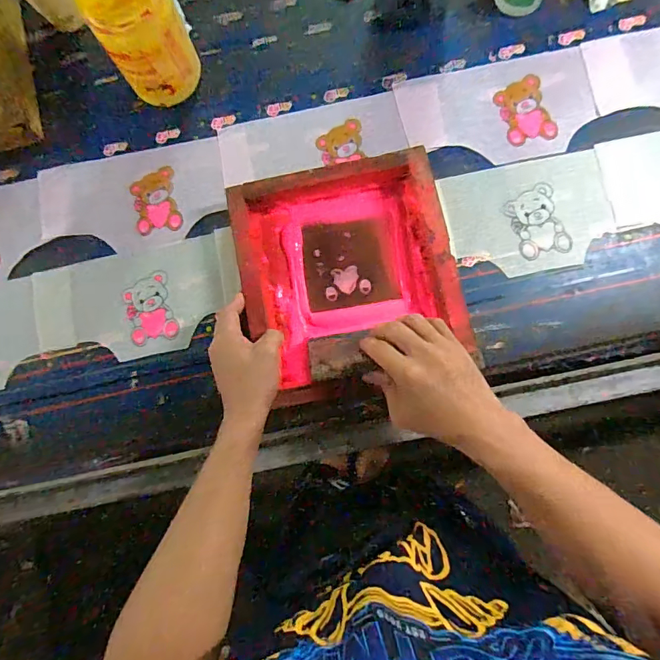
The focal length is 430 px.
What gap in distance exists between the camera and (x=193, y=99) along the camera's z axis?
21.85 inches

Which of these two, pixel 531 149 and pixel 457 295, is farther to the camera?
pixel 531 149

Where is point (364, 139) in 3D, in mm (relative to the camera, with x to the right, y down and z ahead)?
(43, -243, 541)

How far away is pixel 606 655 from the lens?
275mm

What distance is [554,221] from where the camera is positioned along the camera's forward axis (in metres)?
0.525

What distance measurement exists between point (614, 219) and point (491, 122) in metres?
0.188

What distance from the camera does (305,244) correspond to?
0.527 metres

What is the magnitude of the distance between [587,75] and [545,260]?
24.0 cm

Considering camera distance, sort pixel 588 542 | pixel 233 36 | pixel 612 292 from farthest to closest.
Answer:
pixel 233 36
pixel 612 292
pixel 588 542

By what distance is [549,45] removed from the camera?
0.546 meters

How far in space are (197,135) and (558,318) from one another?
0.506 meters

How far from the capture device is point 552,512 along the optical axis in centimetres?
39.2

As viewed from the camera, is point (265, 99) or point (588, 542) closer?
point (588, 542)

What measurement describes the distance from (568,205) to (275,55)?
41.9 cm

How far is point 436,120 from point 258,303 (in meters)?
0.324

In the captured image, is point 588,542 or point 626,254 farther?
point 626,254

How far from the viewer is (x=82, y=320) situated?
52.5 cm

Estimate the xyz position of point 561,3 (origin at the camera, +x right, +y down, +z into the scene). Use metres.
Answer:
(0.294, -0.417, 0.547)

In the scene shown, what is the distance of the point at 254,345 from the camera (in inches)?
17.30

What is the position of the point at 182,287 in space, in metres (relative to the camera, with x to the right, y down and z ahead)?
(-0.185, -0.053, 0.528)

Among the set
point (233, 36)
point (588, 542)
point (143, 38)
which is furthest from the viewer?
point (233, 36)

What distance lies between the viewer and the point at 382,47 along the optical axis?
540 mm

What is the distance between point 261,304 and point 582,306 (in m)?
0.371
